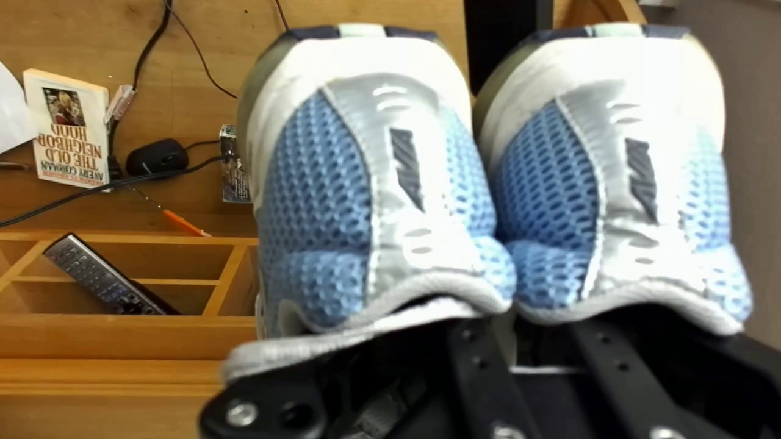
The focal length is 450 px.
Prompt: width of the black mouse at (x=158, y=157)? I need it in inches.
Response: Around 1.9 inches across.

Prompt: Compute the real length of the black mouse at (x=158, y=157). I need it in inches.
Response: 3.8 inches, roughly.

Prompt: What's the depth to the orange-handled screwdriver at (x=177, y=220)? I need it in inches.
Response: 31.2 inches, roughly.

